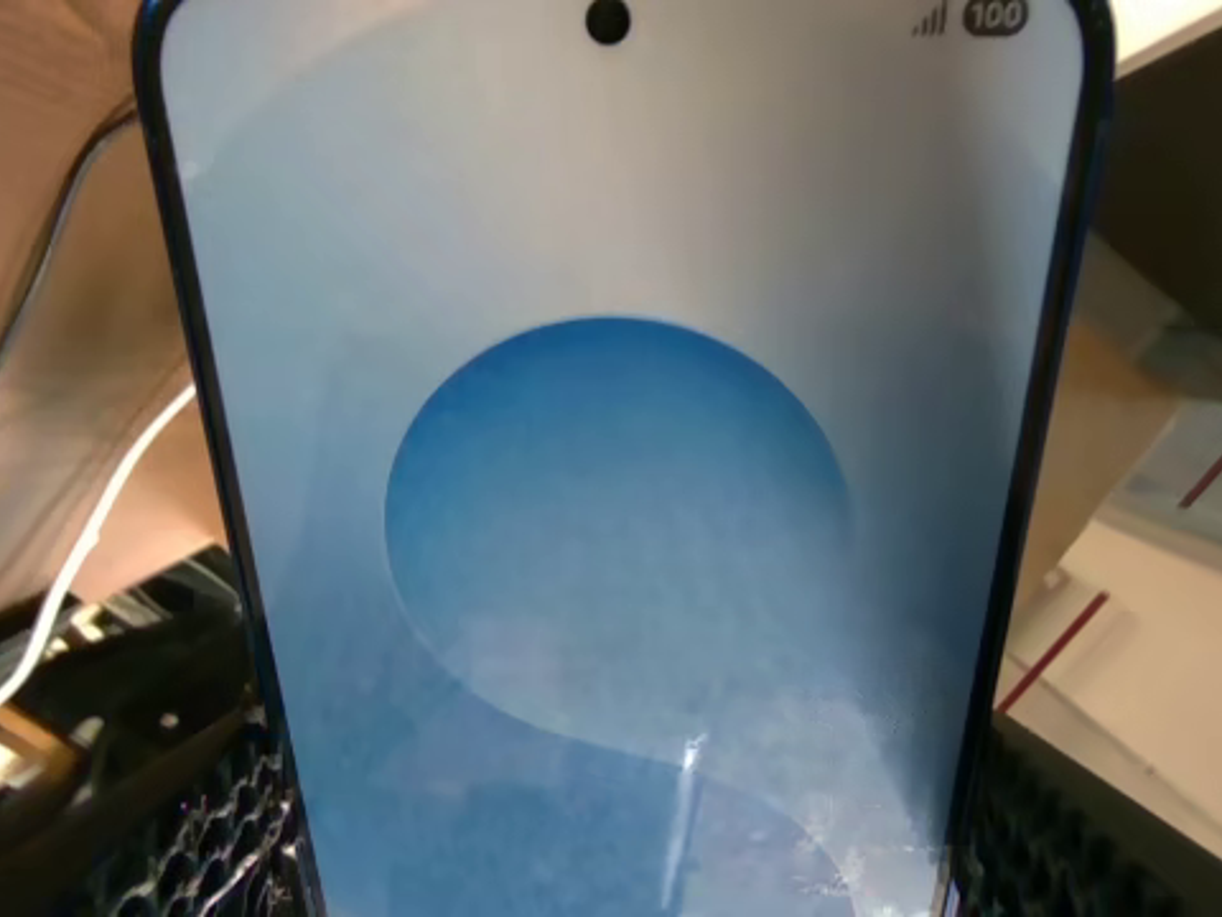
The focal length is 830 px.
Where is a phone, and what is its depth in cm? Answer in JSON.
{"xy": [625, 255], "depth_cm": 6.8}
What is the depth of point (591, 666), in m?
0.082
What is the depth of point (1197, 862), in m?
0.062
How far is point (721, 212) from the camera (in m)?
0.067
